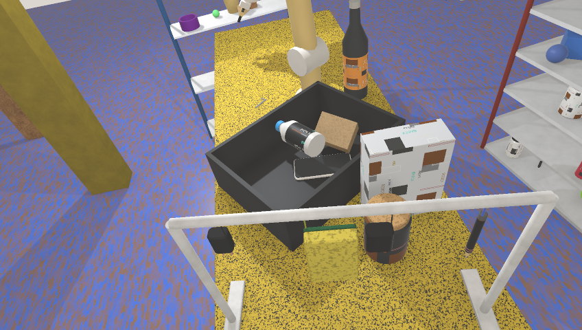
[INFO] lens-to-box @ 405,161 distance (meters): 0.677
[INFO] farther object (the pen @ 475,233 | the point at 169,80): point at 169,80
[INFO] the point at 282,130 compared to the sponge @ 332,252, nearer: sponge @ 332,252
[INFO] camera-to-point at 496,62 distance (meters): 2.270
[INFO] closest to lens, the charger @ 221,240 or the point at 350,100: charger @ 221,240
[INFO] the point at 549,221 z distance from camera (meters): 1.431
[INFO] the point at 460,155 camera distance (meters): 1.749
[INFO] the pen @ 475,233 distance from the charger @ 221,240 (meters): 0.337
